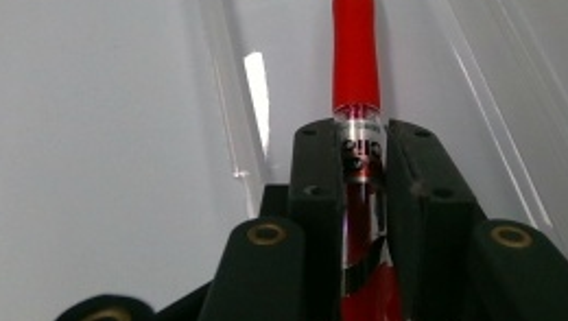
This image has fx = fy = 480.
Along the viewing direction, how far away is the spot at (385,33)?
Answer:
137 millimeters
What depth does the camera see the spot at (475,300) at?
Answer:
67 millimeters
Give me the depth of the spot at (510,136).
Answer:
120 millimeters
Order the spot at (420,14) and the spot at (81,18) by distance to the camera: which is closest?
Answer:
The spot at (420,14)
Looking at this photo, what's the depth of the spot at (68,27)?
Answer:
166 millimeters
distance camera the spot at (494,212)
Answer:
115 millimeters
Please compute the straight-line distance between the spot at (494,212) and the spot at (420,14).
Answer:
62 millimeters
